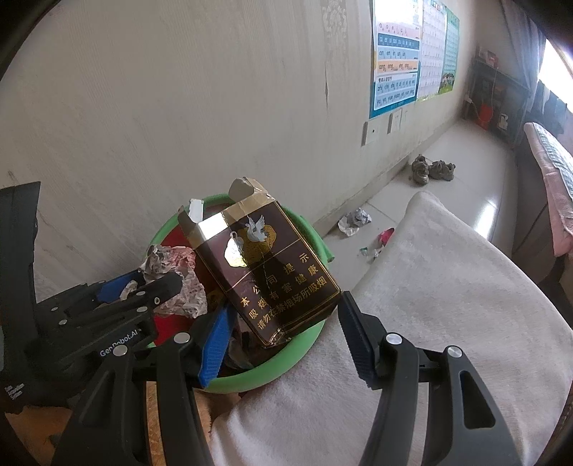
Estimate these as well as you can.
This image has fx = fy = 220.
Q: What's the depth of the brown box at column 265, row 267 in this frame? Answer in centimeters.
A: approximately 10.7 cm
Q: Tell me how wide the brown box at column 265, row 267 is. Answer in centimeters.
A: approximately 4.7 cm
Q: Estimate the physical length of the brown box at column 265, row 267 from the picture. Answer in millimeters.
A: approximately 74 mm
